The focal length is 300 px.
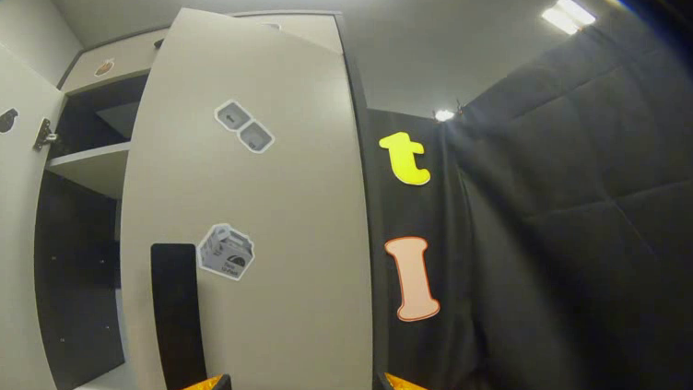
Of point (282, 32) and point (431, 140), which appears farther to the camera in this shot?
point (431, 140)

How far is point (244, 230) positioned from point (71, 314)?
433 millimetres

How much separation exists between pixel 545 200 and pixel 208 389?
98.7cm

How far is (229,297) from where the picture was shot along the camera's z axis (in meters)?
0.258

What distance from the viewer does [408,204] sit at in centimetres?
108.6

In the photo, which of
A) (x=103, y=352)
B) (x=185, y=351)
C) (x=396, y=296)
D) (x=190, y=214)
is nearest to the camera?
(x=185, y=351)

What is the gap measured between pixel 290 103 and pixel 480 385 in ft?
3.872

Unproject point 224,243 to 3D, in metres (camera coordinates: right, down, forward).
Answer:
(-0.123, 0.053, 0.274)

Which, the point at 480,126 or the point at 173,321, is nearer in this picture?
the point at 173,321

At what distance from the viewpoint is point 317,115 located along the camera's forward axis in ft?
1.178

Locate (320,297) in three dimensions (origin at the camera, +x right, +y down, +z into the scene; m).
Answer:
(-0.026, 0.121, 0.288)

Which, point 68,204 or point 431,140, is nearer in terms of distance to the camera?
point 68,204

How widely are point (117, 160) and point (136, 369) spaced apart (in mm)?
377

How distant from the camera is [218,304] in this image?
0.252 m

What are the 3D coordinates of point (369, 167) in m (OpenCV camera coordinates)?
(0.029, -0.039, 0.357)

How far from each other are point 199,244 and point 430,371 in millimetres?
981

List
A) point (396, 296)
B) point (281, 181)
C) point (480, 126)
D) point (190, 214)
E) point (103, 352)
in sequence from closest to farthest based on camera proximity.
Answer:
point (190, 214), point (281, 181), point (103, 352), point (396, 296), point (480, 126)

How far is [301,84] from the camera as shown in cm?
37.2

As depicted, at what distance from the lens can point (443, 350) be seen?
2.913 feet

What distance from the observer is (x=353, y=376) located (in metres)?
0.271

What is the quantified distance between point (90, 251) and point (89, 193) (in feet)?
0.484

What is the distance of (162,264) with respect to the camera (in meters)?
0.227

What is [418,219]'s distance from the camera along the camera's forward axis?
1.070 m
